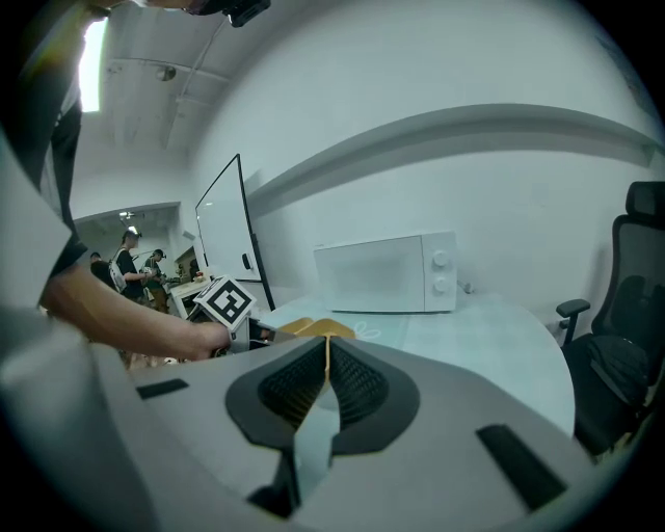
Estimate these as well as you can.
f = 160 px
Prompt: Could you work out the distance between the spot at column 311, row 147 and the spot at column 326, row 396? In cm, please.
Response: ~101.2 cm

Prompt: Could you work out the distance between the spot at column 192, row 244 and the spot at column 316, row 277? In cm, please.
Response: ~283.2 cm

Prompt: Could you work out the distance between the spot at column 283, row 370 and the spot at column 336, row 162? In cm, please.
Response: ~100.7 cm

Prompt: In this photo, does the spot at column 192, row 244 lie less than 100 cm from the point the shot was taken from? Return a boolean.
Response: False

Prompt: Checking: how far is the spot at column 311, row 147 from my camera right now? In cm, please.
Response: ~73.2 cm

